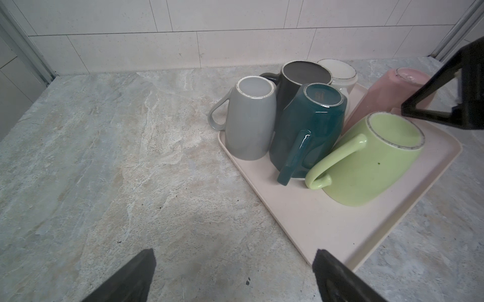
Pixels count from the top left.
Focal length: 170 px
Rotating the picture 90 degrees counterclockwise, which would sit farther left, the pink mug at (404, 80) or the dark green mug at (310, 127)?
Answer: The pink mug
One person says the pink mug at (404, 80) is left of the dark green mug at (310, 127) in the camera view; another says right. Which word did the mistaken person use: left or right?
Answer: Left
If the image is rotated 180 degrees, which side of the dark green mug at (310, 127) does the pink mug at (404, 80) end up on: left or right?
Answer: Left
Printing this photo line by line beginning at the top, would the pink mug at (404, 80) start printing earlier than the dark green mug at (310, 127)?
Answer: Yes
